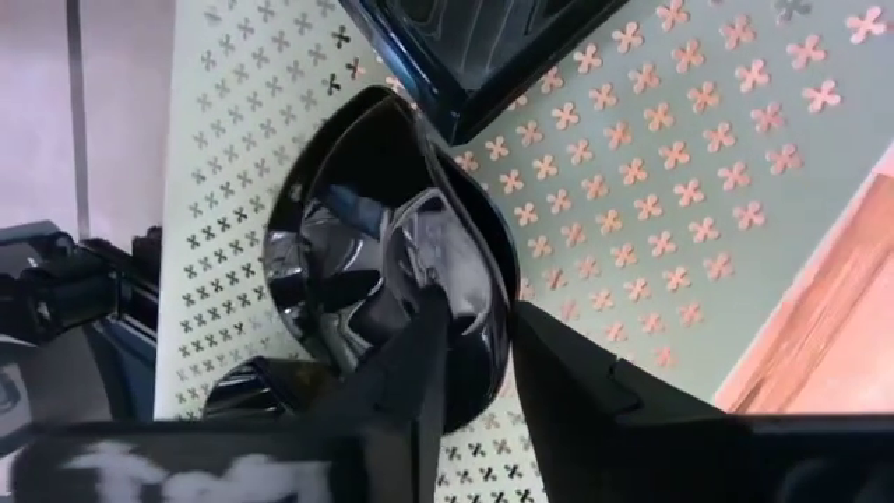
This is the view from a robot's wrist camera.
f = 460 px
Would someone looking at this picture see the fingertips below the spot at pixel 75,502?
no
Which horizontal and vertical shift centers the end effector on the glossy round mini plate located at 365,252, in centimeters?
3.3 cm to the left / 1.1 cm up
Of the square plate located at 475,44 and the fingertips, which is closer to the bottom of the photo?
the fingertips
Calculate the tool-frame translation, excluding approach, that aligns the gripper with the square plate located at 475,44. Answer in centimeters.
0.3 cm to the left / 6.4 cm up
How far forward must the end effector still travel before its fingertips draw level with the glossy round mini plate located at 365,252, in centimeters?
2.1 cm
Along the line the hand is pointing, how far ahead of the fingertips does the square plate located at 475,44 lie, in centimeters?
3.8 cm
